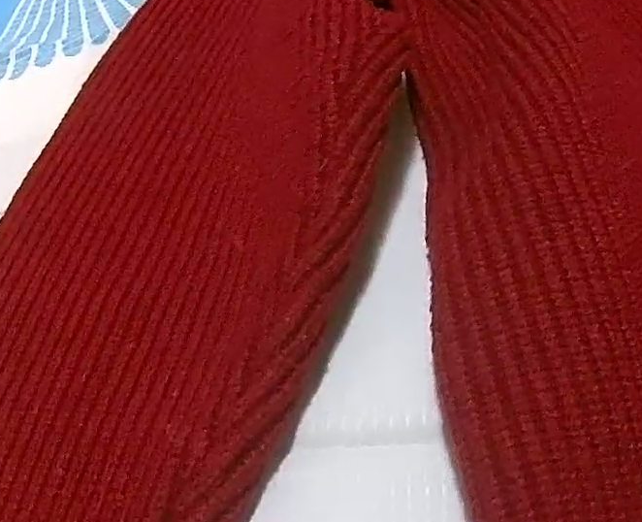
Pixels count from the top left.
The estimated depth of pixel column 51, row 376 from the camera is 170mm.
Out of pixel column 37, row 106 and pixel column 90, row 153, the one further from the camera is pixel column 37, row 106.
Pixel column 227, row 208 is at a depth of 207mm.
